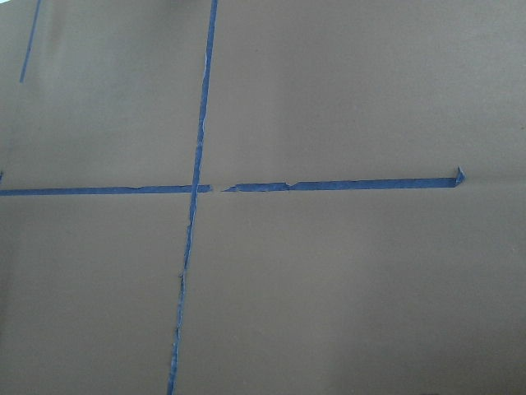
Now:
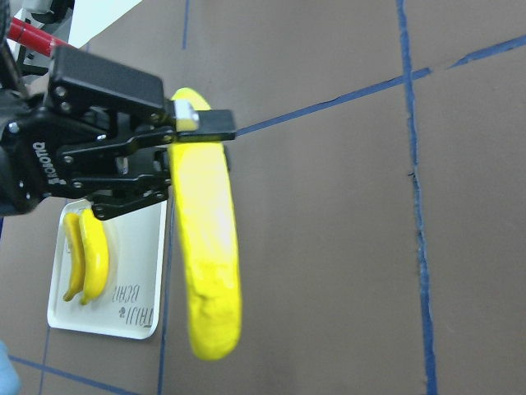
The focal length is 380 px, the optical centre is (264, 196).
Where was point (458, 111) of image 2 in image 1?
[222, 231]
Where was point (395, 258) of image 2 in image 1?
[156, 348]
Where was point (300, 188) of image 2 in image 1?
[98, 263]
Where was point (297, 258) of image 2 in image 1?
[84, 331]
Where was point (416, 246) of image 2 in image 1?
[172, 340]
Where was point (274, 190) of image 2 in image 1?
[77, 260]
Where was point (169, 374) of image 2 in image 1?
out of view
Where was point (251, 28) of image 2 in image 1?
[85, 88]
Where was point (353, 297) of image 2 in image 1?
[120, 376]
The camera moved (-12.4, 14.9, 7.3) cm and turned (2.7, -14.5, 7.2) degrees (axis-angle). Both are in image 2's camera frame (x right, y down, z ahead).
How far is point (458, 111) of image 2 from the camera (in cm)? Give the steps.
Match in image 1: (222, 231)
Lens distortion: small
Without the rotation = (222, 231) rotated by (-2.7, 14.5, -7.2) degrees = (324, 248)
Disparity in y = 248 - 111 = 137 px
Pixels from centre = 248 - 196 = 52 px
Depth = (focal length * move down - pixels from centre * move ahead) / disparity = (380 * 14.9 - 52 * 7.3) / 137 = (5662 - 379.6) / 137 = 5282.4 / 137 = 38.6 cm
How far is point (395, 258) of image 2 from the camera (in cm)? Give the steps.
Match in image 1: (156, 348)
Lens distortion: small
Without the rotation = (156, 348) rotated by (-2.7, 14.5, -7.2) degrees = (274, 370)
Disparity in x = 274 - 395 = -121 px
Pixels from centre = 274 - 264 = 10 px
Depth = (focal length * move right - pixels from centre * move ahead) / disparity = (380 * (-12.4) - 10 * 7.3) / (-121) = (-4712 - 73) / (-121) = -4785 / (-121) = 39.5 cm
